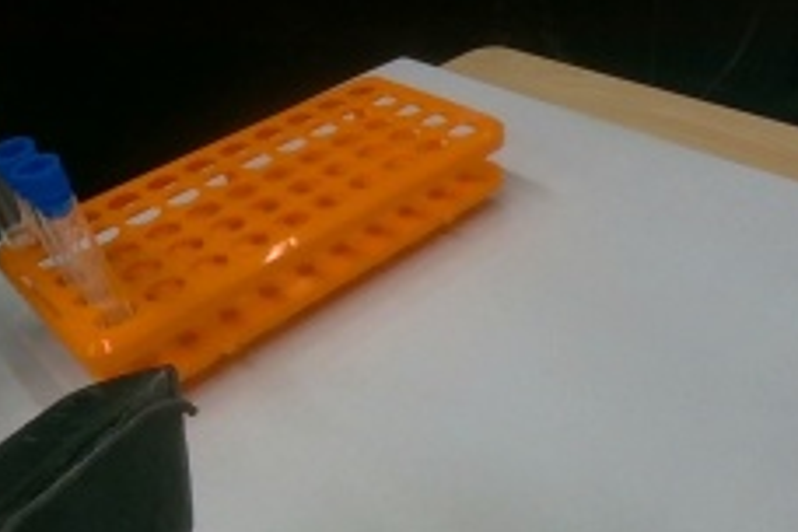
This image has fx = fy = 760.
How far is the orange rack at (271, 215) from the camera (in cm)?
38.5
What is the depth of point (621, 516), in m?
0.274
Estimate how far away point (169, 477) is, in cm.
8.2
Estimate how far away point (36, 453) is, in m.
0.069
